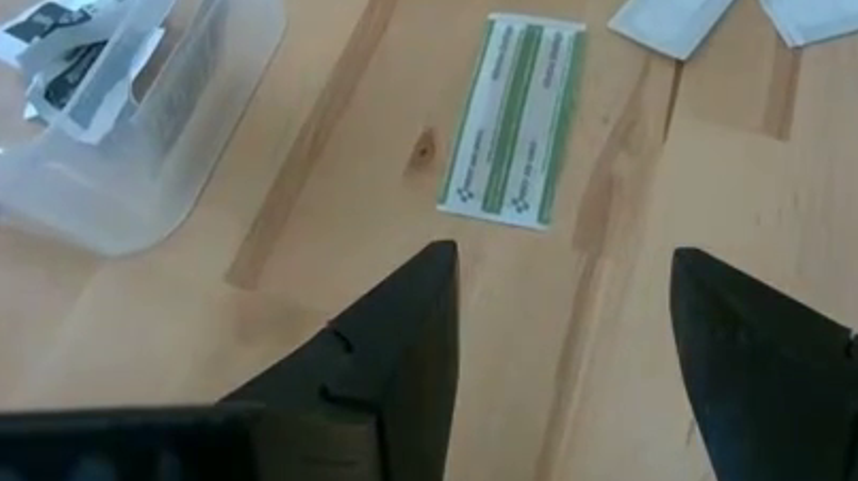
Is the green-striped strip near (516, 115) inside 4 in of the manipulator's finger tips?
no
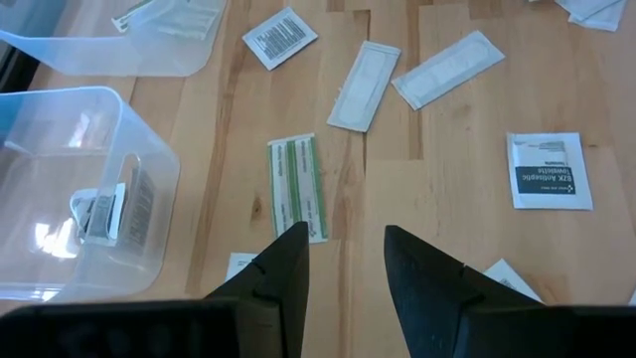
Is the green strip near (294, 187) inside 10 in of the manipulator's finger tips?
yes
